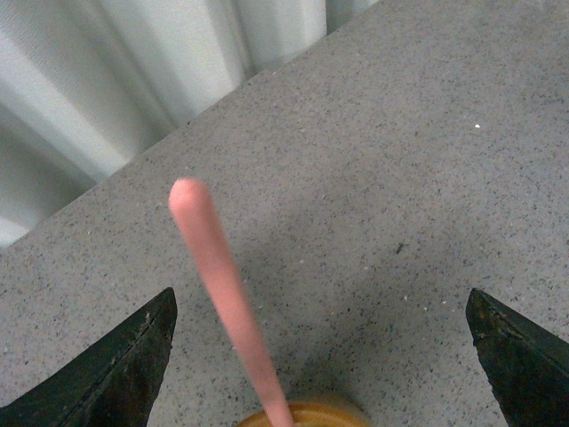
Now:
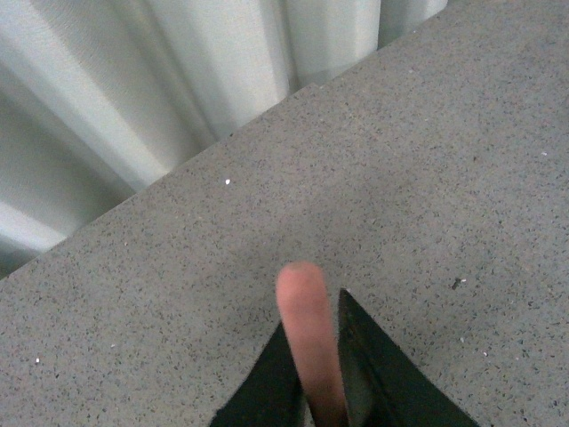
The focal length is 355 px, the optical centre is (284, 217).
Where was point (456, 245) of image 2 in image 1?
[400, 213]
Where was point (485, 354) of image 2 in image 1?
[426, 309]
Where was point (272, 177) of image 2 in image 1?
[229, 161]
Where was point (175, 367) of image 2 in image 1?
hidden
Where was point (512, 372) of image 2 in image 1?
[449, 322]
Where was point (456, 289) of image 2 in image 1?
[400, 253]
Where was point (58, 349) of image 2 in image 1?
[26, 337]
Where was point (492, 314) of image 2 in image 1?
[431, 273]
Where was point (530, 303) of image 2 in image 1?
[464, 261]
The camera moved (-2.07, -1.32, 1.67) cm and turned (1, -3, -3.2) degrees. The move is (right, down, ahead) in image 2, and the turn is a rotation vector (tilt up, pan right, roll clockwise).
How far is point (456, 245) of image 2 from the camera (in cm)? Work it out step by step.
In image 1: (400, 213)
Lens distortion: small
Corrected for the turn = (400, 213) rotated by (-1, 3, 3.2) degrees = (421, 226)
Disparity in x = 421 - 456 = -35 px
Pixels from centre = 421 - 284 = 137 px
Depth = (focal length * move right - pixels from centre * move ahead) / disparity = (355 * (-2.07) - 137 * 1.67) / (-35) = (-734.85 - 228.79) / (-35) = -963.64 / (-35) = 27.5 cm
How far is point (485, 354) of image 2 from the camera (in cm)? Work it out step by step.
In image 1: (426, 309)
Lens distortion: small
Corrected for the turn = (426, 309) rotated by (-1, 3, 3.2) degrees = (443, 326)
Disparity in x = 443 - 485 = -42 px
Pixels from centre = 443 - 284 = 159 px
Depth = (focal length * move right - pixels from centre * move ahead) / disparity = (355 * (-2.07) - 159 * 1.67) / (-42) = (-734.85 - 265.53) / (-42) = -1000.38 / (-42) = 23.8 cm
